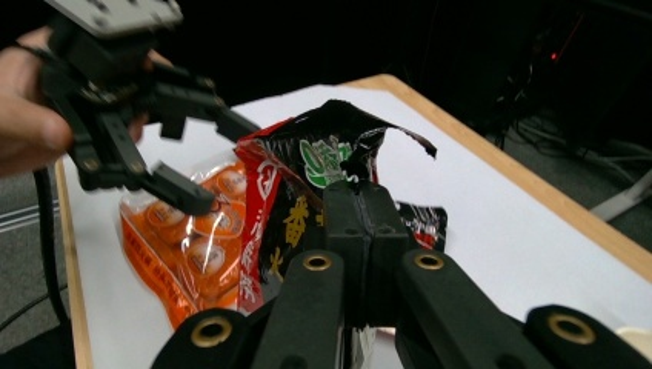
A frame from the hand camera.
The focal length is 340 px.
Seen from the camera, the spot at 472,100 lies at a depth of 1.6 meters.
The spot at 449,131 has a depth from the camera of 0.6 meters.
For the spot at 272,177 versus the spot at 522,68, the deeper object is the spot at 522,68.
